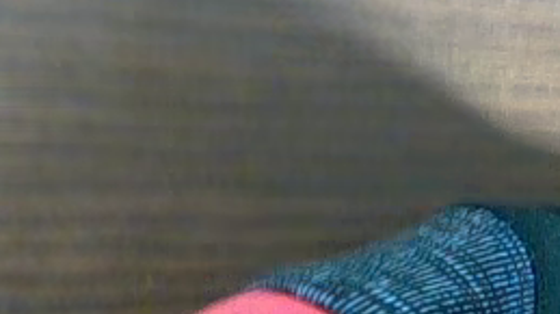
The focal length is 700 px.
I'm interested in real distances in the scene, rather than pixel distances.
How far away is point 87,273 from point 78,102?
0.036 m

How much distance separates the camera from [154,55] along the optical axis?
0.536 ft

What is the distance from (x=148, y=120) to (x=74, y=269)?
0.034 meters

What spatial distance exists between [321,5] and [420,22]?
0.085 ft

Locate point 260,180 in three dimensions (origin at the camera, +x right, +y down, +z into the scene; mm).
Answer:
(-4, 5, 161)

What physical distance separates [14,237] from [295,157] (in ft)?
0.194

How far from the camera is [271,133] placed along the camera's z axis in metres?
0.164

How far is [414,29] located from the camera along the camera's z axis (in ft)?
0.580

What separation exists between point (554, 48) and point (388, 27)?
0.048m

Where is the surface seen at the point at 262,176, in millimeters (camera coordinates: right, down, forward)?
(-3, 4, 161)

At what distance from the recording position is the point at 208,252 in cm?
15.5

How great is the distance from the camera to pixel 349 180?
0.540ft

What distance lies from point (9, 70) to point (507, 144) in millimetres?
115

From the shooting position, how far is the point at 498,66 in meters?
0.179

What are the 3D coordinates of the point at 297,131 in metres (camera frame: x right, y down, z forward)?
(0.005, -0.006, 0.165)

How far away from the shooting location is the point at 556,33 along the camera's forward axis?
0.185 m

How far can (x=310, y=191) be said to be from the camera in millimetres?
162

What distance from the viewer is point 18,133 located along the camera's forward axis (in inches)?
6.09
